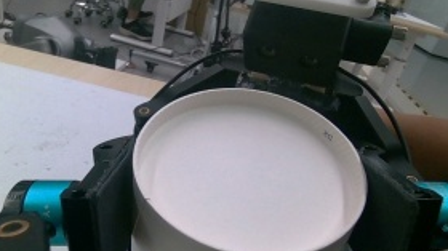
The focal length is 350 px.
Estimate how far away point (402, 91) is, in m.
3.073
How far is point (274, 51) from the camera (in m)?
0.148
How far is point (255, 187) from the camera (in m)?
0.077
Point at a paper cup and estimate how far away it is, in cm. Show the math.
Pixel: (252, 178)
Opposite edges: (140, 217), (354, 222)
Size in pixels = √((354 - 140)² + (222 - 217)²) = 214 px
Actual size ≈ 4.5 cm
Depth = focal length × actual size / size in pixels = 350 × 4.5 / 214 = 7.4 cm
